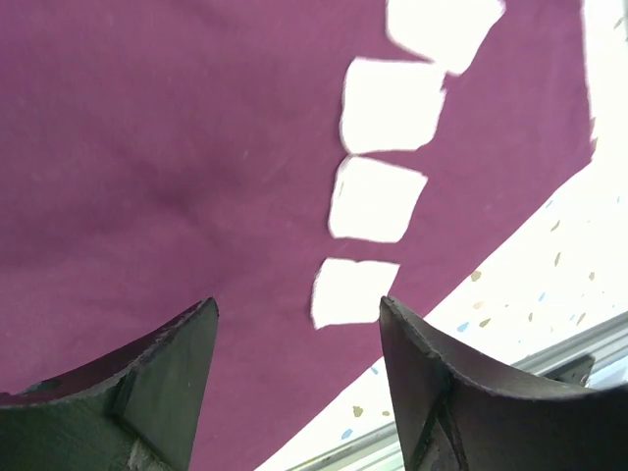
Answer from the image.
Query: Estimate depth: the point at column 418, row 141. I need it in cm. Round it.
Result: 25 centimetres
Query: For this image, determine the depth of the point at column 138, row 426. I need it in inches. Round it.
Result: 3 inches
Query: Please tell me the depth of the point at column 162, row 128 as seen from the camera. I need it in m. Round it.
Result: 0.17 metres
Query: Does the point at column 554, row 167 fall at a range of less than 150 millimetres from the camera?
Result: no
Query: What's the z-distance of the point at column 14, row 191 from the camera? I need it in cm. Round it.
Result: 16 centimetres
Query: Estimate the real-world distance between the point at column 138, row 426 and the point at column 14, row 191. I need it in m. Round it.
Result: 0.13 metres
